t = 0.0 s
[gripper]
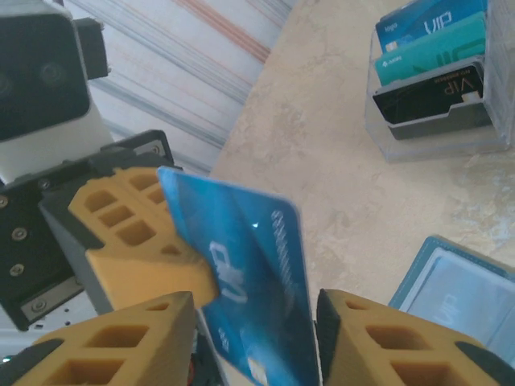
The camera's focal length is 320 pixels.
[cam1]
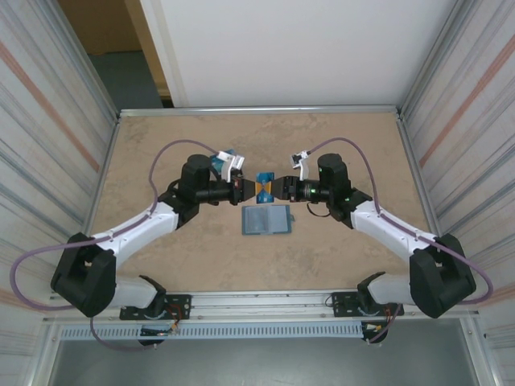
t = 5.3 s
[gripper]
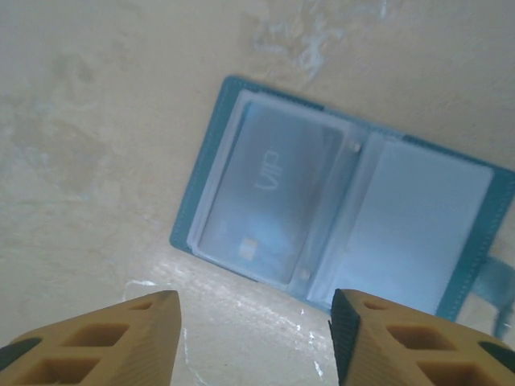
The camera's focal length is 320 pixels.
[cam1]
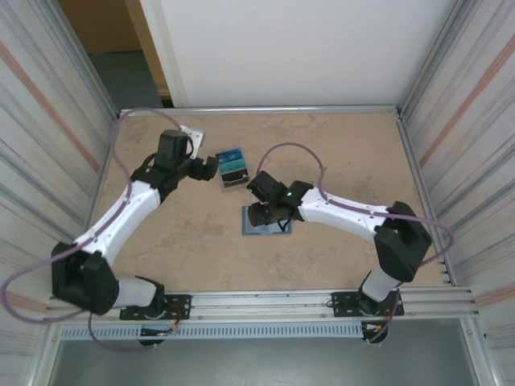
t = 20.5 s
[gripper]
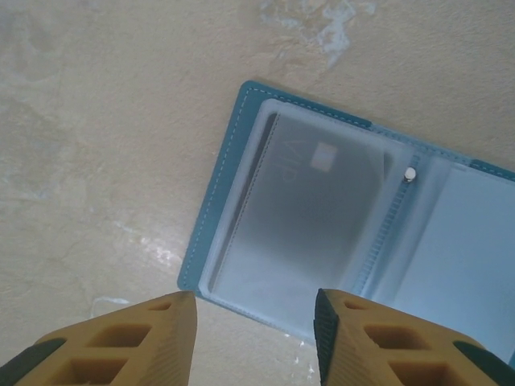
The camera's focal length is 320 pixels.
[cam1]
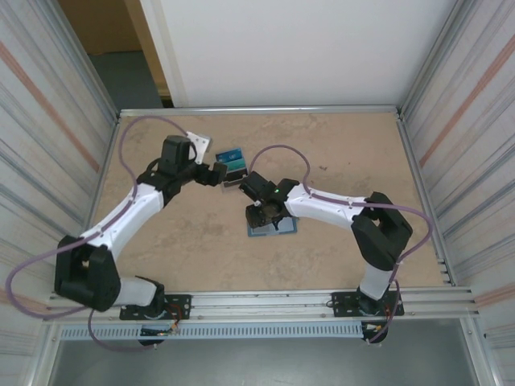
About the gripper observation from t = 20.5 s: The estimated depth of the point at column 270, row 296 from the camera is 0.148 metres.
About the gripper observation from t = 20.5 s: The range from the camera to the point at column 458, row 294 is 0.135 metres.
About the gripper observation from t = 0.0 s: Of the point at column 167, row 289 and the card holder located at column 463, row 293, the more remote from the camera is the card holder located at column 463, row 293.
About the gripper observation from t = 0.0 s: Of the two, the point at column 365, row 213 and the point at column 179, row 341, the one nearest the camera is the point at column 179, row 341.
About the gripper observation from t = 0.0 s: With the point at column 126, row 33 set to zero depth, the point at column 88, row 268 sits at -0.496 metres.
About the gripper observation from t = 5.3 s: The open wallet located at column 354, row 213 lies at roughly 0.166 metres from the camera.
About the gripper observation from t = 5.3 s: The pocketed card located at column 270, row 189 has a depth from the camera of 0.172 metres.
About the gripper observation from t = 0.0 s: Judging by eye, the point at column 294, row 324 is 0.082 metres from the camera.
